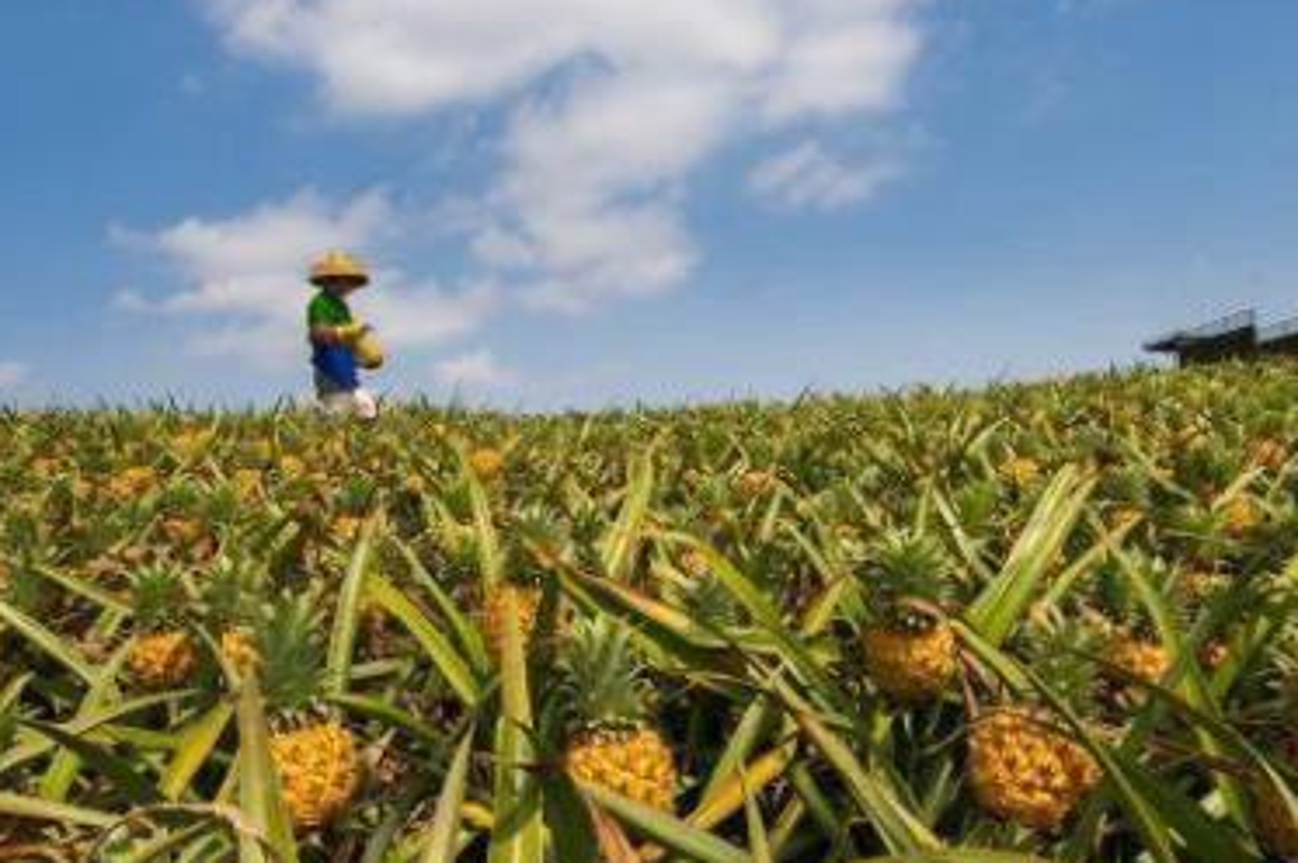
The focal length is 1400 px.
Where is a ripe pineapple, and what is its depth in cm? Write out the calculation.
Location: (301, 715)
Edge pixels: (273, 603), (328, 822)
Size in pixels = sqrt((328 - 273)**2 + (822 - 603)**2) = 226 px
True size ~ 22.5 cm
Distance = focal length * true size / size in pixels = 1400 * 22.5 / 226 = 139.4 cm
